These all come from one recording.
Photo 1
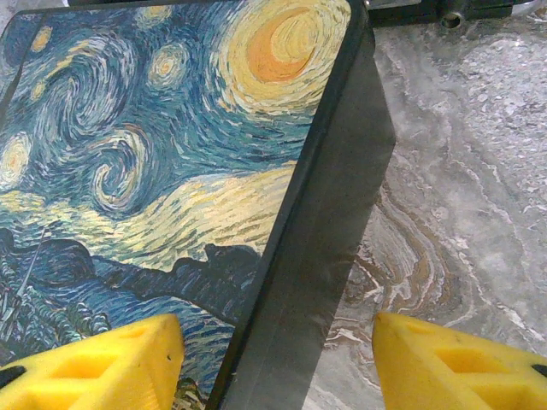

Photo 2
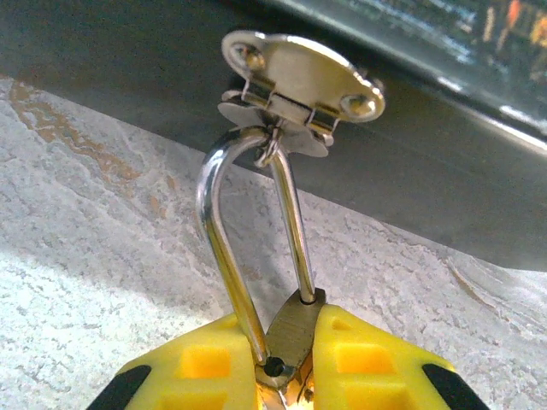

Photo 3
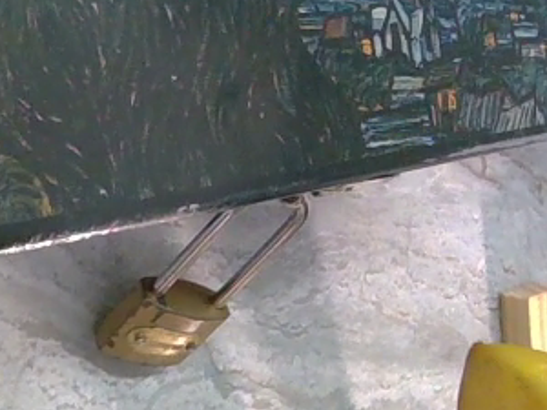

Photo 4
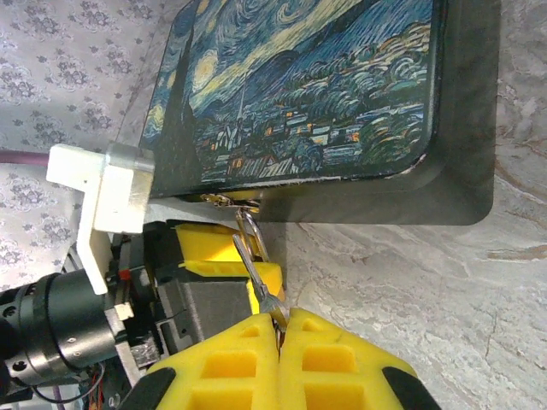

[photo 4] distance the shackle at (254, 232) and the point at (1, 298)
approximately 14.8 cm
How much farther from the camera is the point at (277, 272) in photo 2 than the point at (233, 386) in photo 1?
3.5 cm
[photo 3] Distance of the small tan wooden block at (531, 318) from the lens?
approximately 35.1 cm
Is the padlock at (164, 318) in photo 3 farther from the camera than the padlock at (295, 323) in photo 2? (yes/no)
yes
